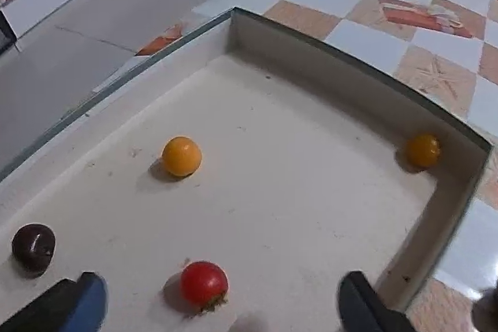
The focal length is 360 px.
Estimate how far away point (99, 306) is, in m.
0.104
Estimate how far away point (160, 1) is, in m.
1.438
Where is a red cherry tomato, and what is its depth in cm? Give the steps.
Pixel: (205, 284)
Opposite edges: (203, 261), (203, 310)
Apparent size = 310 - 261 = 49 px
True size ~ 2.2 cm
Depth = focal length * true size / apparent size = 360 * 2.2 / 49 = 16.2 cm
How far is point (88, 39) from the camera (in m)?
1.350
